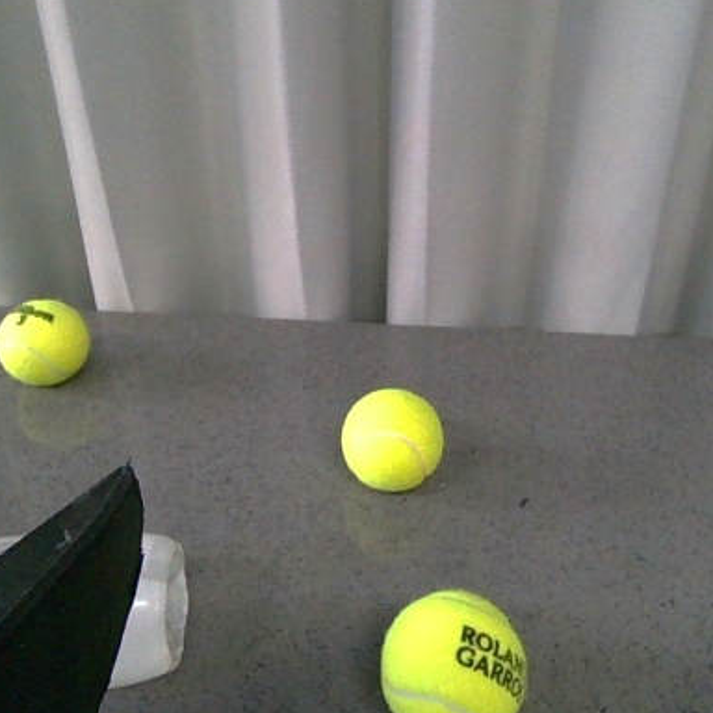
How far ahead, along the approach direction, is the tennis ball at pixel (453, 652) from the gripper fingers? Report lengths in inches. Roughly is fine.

About 5 inches

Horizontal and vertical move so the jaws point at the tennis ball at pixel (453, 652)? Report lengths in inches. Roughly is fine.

Right by 1 inch and down by 9 inches

